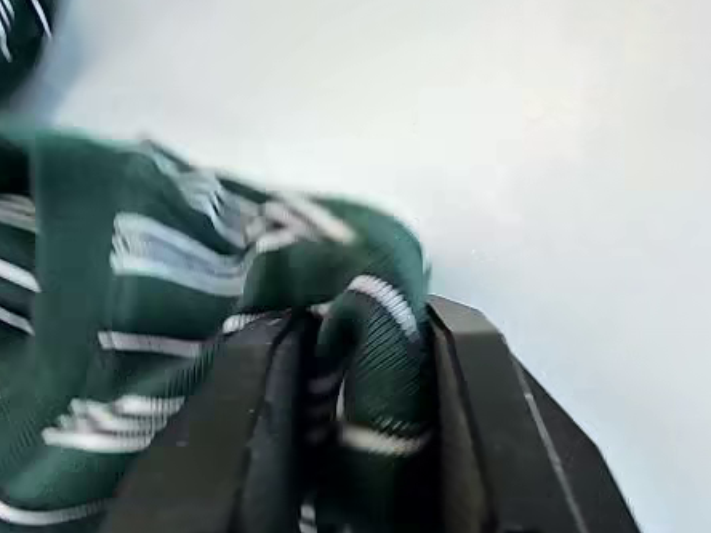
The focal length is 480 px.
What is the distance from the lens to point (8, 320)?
11.7 centimetres

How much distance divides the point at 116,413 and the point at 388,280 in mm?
56

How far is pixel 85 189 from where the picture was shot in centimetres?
10.5

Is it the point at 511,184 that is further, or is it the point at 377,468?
the point at 511,184

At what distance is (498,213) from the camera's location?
113mm

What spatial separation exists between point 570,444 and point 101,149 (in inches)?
4.21

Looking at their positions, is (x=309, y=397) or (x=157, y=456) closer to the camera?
(x=157, y=456)

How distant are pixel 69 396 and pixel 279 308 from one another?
0.157 ft

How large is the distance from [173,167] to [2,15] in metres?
0.135

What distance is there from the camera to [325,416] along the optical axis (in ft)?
0.266

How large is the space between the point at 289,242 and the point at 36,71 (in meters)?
0.170

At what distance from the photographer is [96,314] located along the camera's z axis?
0.320ft

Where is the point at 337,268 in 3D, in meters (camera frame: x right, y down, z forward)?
(-0.003, 0.000, 0.087)

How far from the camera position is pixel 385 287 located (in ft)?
0.256

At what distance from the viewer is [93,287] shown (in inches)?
3.90

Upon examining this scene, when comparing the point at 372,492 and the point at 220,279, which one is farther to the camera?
the point at 220,279

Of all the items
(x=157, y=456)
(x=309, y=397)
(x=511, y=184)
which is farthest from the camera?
(x=511, y=184)

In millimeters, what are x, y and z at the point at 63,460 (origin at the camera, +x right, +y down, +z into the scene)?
(-54, 36, 85)

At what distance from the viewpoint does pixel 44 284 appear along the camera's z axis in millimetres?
102

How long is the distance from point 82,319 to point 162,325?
17 mm

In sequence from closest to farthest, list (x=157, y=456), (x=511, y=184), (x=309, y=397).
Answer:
(x=157, y=456)
(x=309, y=397)
(x=511, y=184)

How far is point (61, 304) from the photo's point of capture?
0.327ft

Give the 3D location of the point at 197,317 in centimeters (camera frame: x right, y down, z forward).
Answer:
(-3.3, 1.1, 9.9)
